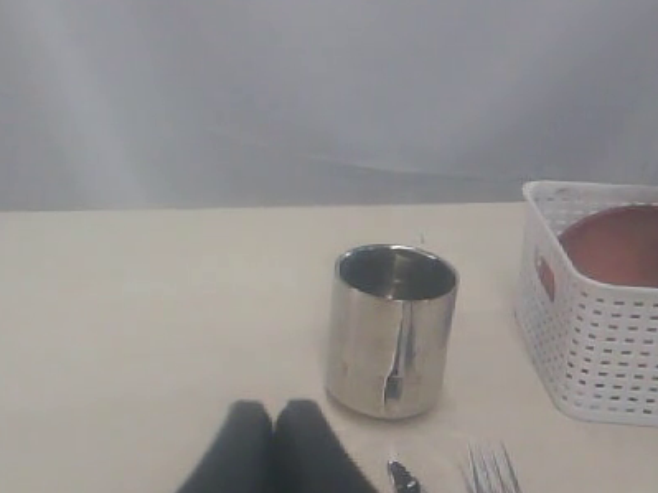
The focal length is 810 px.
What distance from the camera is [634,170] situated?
0.949 meters

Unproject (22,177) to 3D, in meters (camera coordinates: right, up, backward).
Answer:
(-0.331, 0.075, -0.862)

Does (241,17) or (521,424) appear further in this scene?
(241,17)

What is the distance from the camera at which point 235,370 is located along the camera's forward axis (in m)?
0.491

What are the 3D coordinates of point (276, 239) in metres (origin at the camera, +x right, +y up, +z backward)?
(-0.043, 0.005, -0.660)

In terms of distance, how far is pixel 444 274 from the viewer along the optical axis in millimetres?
462

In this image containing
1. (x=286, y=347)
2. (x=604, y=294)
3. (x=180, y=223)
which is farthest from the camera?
(x=180, y=223)

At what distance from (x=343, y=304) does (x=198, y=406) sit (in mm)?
103

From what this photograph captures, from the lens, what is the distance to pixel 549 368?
48.6 cm

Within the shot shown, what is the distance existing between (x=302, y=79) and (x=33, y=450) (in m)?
0.559

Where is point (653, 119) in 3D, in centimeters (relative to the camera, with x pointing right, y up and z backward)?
(35.2, 13.8, -91.6)

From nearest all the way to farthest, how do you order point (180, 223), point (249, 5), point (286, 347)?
point (286, 347), point (180, 223), point (249, 5)

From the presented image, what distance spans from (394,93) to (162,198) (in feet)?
0.931

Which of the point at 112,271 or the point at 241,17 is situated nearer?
the point at 112,271

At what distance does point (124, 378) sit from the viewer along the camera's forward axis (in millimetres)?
478

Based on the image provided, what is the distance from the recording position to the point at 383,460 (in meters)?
0.426

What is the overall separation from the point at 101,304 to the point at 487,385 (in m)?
0.262

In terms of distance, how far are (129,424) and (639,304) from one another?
0.277 metres

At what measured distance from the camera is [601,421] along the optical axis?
1.531 ft

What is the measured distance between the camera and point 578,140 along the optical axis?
36.52 inches

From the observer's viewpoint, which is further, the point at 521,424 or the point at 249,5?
the point at 249,5

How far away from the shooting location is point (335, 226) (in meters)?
0.694

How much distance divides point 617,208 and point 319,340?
8.06 inches
